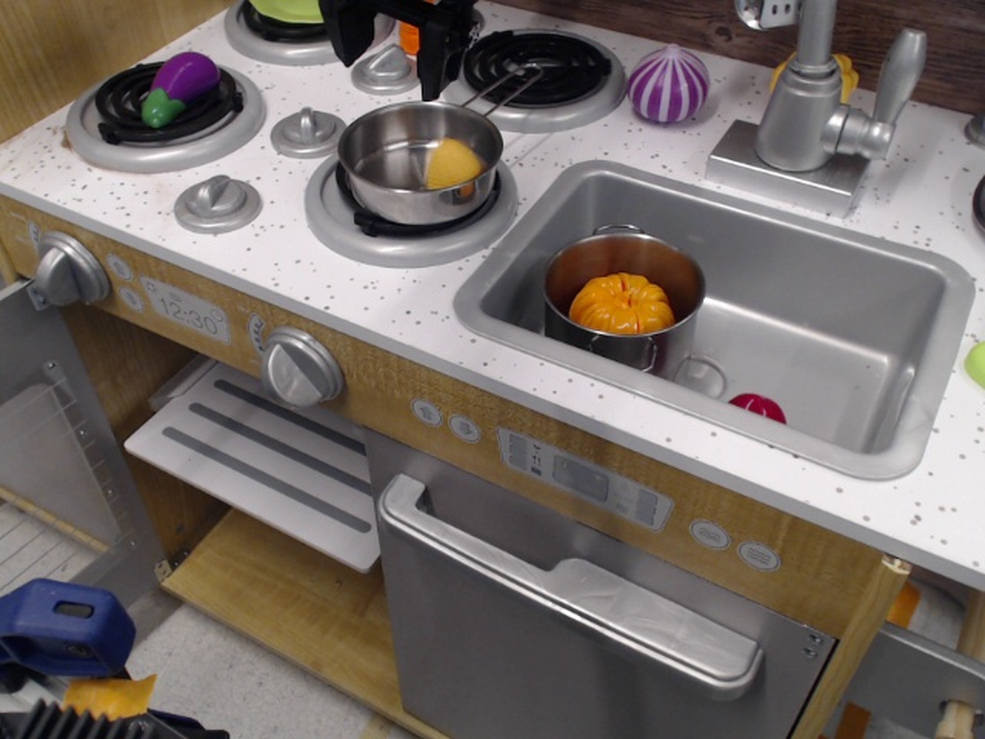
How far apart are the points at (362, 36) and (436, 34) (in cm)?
7.6
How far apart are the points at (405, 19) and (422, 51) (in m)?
0.020
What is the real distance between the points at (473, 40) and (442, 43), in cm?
1.7
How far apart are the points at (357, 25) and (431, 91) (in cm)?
6.0
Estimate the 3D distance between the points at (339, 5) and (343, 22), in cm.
1.2
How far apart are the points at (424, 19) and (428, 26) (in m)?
0.013
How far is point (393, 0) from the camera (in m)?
0.482
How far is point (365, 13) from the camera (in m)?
0.518
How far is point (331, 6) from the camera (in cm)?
49.4
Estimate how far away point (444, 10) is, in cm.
46.7
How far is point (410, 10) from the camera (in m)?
0.479
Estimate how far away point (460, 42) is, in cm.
47.6
